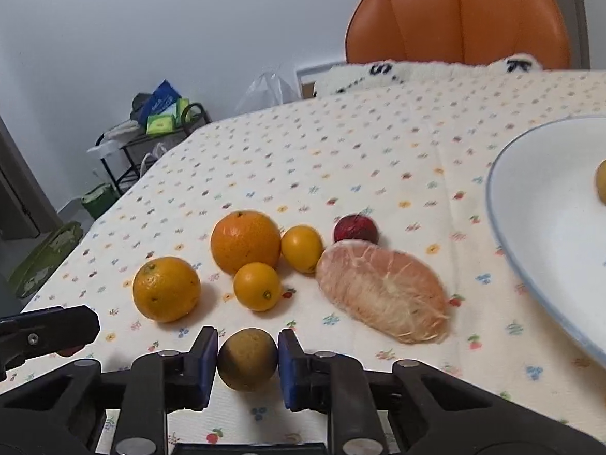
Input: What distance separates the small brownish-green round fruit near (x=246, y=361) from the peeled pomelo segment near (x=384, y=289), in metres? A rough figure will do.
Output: About 0.08 m apart.
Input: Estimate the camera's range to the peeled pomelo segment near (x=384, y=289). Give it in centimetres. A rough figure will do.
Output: Depth: 17 cm.
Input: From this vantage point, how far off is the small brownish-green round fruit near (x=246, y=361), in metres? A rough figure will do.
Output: 0.12 m, roughly.
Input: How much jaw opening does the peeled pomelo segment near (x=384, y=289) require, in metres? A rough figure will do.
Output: Just about 0.04 m.
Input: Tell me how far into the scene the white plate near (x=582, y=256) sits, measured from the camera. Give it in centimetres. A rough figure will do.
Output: I'd estimate 14 cm.
